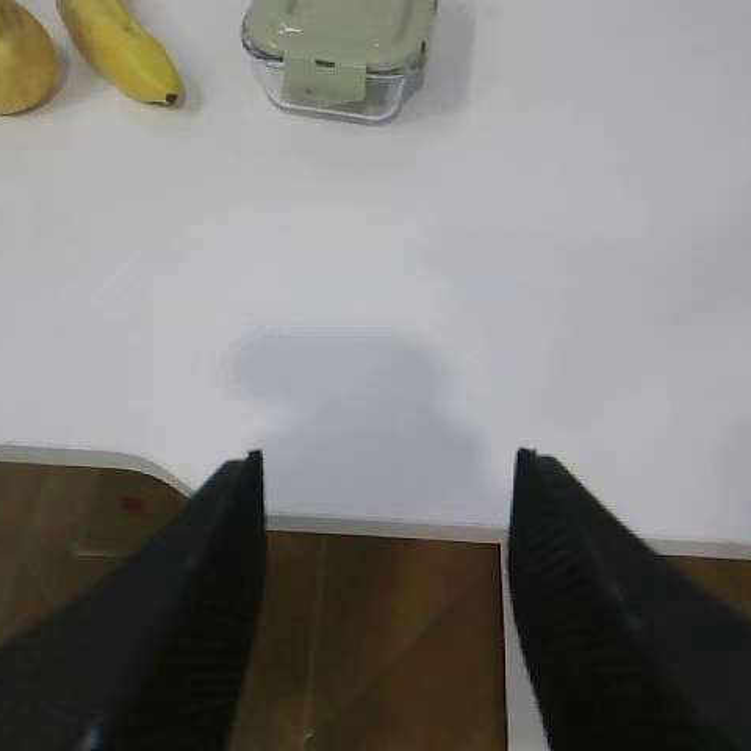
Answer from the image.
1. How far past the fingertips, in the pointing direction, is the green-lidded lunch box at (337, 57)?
343 mm.
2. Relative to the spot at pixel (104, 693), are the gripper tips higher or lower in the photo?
The gripper tips are higher in the photo.
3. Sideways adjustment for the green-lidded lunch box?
My estimate is 20 mm to the left.
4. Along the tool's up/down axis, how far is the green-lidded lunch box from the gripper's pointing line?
43 mm up.
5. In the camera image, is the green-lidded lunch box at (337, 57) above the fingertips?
Yes.
